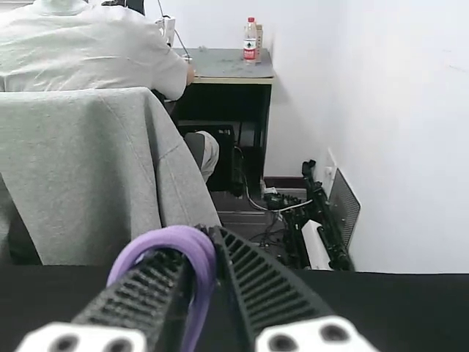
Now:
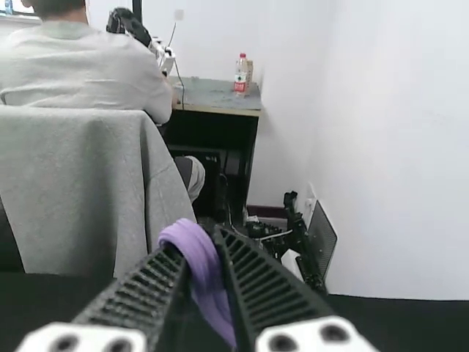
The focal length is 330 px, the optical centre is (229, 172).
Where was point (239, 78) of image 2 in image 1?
[248, 45]
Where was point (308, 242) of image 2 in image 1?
[329, 211]
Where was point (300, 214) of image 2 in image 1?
[320, 183]
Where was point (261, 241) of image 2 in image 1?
[280, 213]
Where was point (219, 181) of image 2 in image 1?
[234, 155]
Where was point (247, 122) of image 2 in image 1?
[260, 91]
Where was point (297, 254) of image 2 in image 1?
[319, 225]
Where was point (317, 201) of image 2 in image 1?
[337, 169]
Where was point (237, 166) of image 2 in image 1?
[252, 138]
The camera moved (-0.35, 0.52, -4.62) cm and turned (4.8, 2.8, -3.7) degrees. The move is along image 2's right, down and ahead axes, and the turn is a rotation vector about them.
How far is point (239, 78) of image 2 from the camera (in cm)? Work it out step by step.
Match in image 1: (248, 45)
Lens distortion: small
Without the rotation = (248, 45) rotated by (-4.8, -2.8, 3.7) degrees = (239, 77)
Parallax in y = 77 − 78 = -1 px, too small to triangulate
Estimated depth ≈ 174.2 cm
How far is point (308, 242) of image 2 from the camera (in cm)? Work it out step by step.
Match in image 1: (329, 211)
Lens distortion: small
Without the rotation = (329, 211) rotated by (-4.8, -2.8, 3.7) degrees = (309, 245)
Parallax in y = 245 − 242 = 3 px, too small to triangulate
Estimated depth ≈ 152.7 cm
